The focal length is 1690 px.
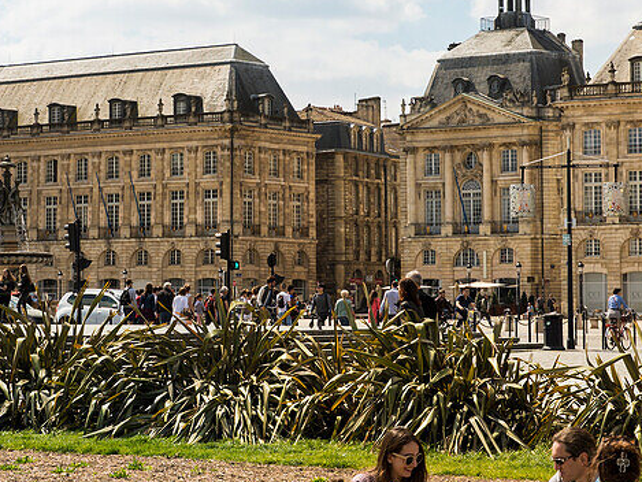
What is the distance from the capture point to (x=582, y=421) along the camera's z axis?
16.6 meters

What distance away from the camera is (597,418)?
16685 mm

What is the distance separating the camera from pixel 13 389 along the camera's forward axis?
808 inches

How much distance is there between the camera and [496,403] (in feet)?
59.1

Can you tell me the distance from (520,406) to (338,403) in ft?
6.57

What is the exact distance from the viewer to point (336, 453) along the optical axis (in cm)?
1694

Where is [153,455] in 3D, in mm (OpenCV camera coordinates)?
(-1719, 2201, 17392)

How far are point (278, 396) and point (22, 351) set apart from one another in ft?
11.9

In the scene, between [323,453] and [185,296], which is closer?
[323,453]

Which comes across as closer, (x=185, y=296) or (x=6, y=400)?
(x=6, y=400)

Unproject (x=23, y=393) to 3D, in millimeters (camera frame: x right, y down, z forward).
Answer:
(-3612, 1857, 20467)

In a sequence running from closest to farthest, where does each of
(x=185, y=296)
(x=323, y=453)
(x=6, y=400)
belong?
(x=323, y=453), (x=6, y=400), (x=185, y=296)

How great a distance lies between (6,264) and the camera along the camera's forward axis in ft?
165

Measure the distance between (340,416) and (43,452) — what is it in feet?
10.8

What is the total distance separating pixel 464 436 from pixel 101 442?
12.8 ft

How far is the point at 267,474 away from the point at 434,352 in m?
3.18

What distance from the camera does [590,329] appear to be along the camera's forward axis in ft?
225

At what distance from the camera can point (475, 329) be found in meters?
20.5

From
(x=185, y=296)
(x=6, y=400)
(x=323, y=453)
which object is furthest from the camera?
(x=185, y=296)

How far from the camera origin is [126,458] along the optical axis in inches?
676

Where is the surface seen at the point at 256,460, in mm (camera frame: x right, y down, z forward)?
(-637, 2161, 16705)

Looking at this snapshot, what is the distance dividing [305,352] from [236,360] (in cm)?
83

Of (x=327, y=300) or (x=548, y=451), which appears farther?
(x=327, y=300)
